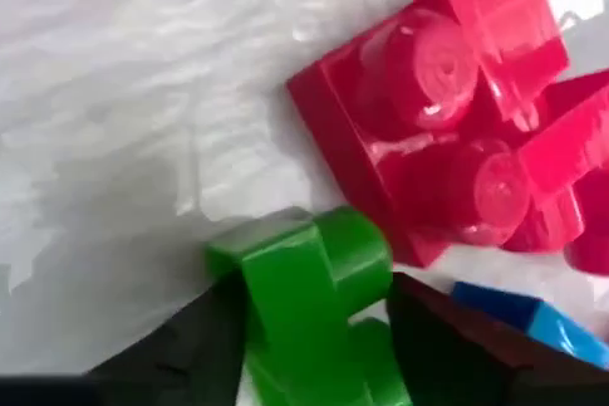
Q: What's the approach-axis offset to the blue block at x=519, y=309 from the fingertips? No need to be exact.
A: ~6 mm
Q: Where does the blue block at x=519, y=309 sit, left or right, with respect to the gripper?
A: right
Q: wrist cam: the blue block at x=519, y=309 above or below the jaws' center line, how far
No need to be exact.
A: down by 7 mm
